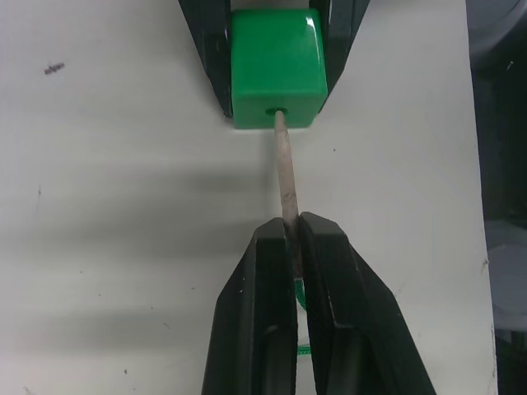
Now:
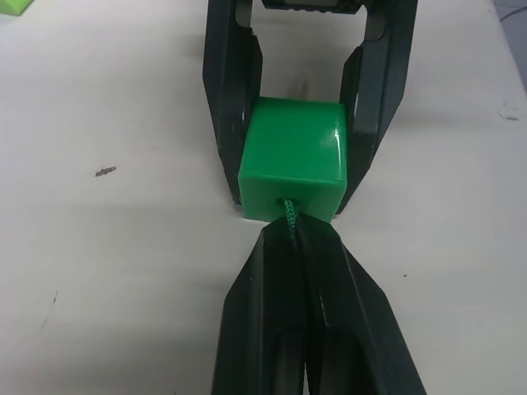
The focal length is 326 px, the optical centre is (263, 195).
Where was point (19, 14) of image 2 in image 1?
out of view
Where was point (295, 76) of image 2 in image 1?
out of view
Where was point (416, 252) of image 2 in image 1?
[350, 137]
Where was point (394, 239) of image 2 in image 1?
[333, 127]
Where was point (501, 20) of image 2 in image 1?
out of view
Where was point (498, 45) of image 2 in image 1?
out of view
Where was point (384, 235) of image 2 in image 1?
[325, 124]
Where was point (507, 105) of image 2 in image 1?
out of view
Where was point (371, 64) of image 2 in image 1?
out of view
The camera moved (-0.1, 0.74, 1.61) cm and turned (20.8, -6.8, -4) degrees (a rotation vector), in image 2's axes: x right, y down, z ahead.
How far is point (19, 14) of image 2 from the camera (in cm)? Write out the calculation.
Same point in image 1: out of view, so can't triangulate
Depth: about 16.1 cm
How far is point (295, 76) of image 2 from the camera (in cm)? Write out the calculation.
Same point in image 1: out of view, so can't triangulate
Depth: about 13.1 cm
